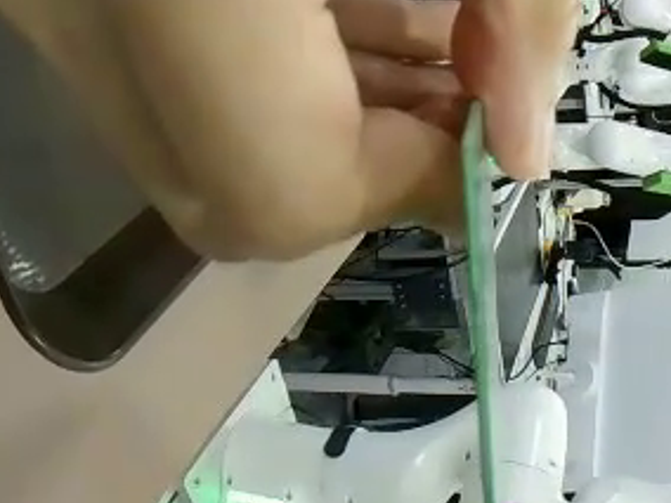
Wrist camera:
Q1. which one closer to camera, the spot at pixel 180,390 or the spot at pixel 530,265?
A1. The spot at pixel 180,390.

Q2. How distant is the spot at pixel 3,353 from the spot at pixel 563,284 in meters? A rough figure will do.
A2. About 2.4 m.

Q3. How much distance separates the camera from the spot at pixel 667,409 in meters? A rough figure will do.
A3. About 2.0 m.

Q4. Estimate depth: the spot at pixel 388,275. Give it in meters. A rough figure will do.
A4. About 2.1 m.

